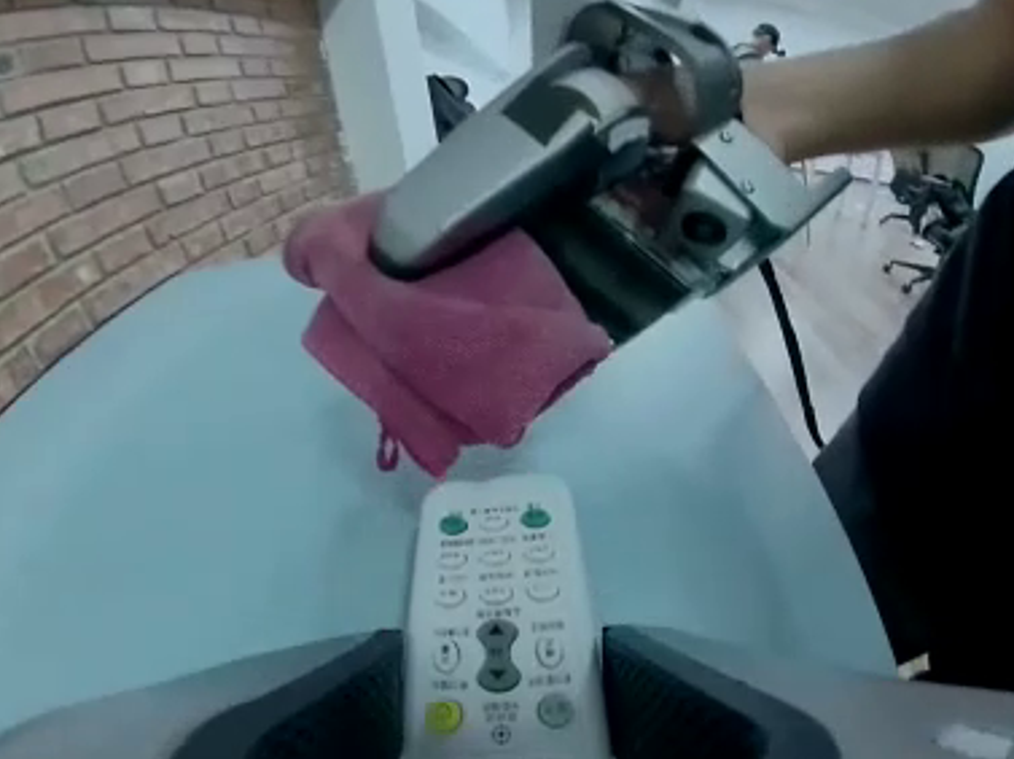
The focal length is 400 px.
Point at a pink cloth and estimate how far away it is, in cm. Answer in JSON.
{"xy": [463, 356], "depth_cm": 10.7}
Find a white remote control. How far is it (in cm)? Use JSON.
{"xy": [485, 682], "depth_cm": 8.7}
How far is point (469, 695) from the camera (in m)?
0.085
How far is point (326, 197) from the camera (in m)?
1.083
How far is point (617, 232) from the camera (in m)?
0.158
